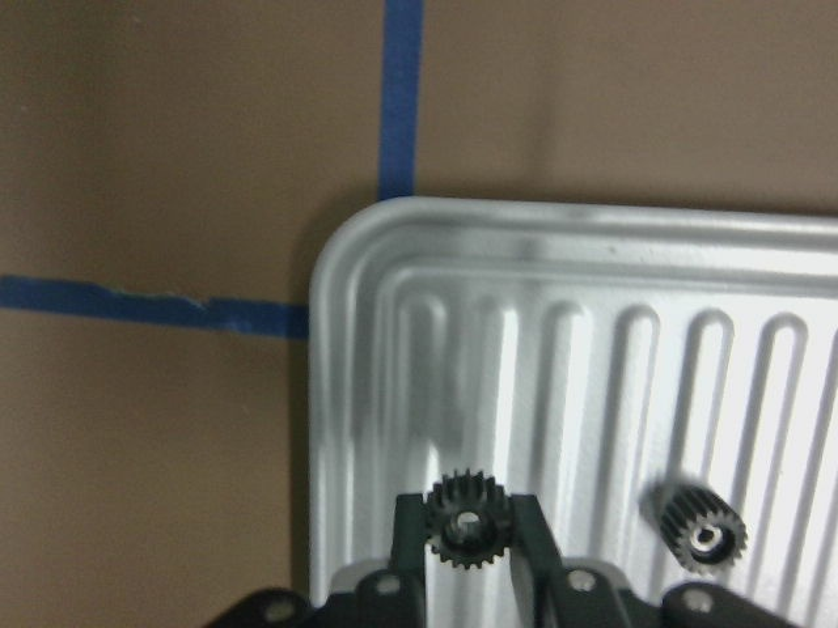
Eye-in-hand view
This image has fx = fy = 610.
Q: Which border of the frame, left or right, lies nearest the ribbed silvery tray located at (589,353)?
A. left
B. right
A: B
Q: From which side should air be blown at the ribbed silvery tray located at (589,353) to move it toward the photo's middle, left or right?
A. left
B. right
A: B
